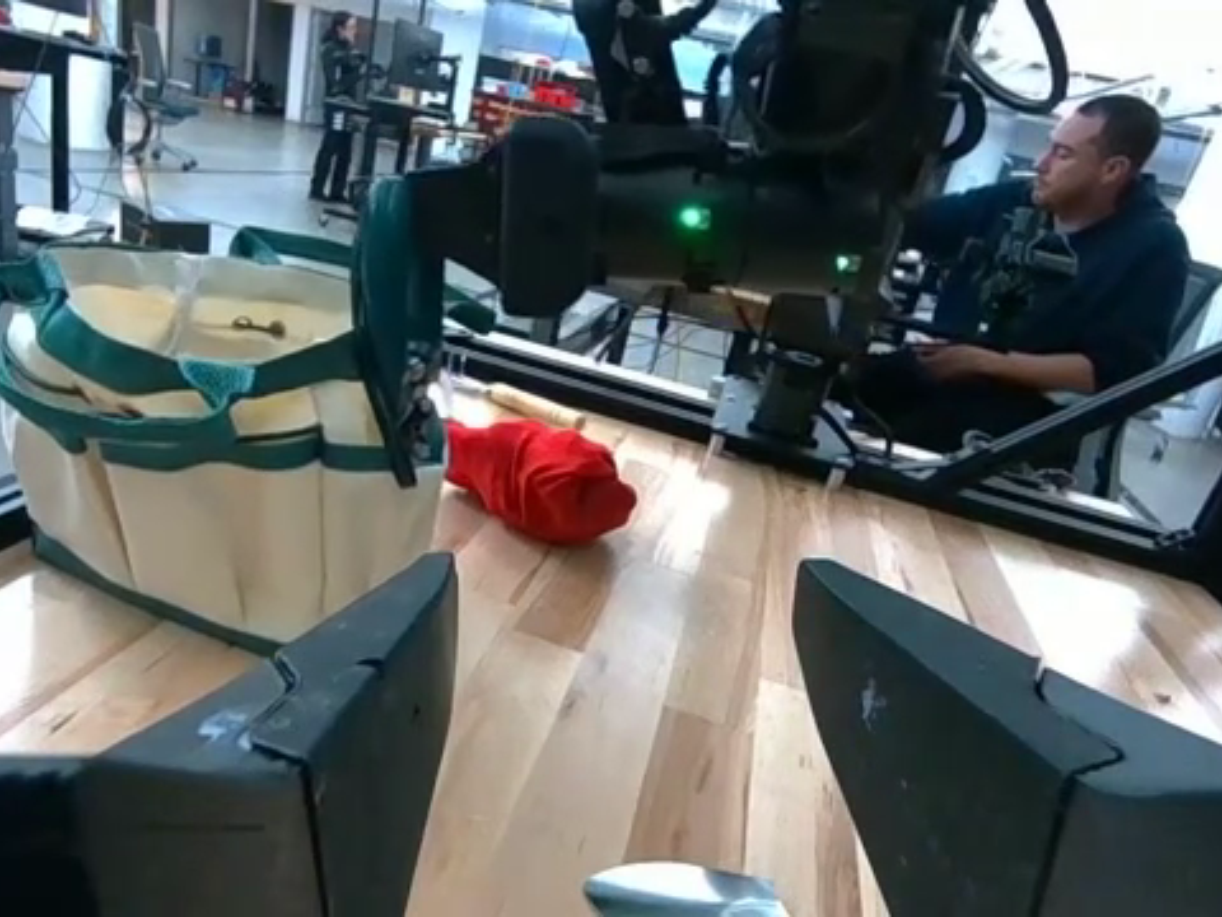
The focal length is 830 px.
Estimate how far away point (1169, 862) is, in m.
0.050
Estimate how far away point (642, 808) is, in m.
0.332
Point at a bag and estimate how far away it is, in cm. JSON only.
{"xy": [207, 380], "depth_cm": 30.4}
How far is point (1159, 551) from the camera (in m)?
0.740
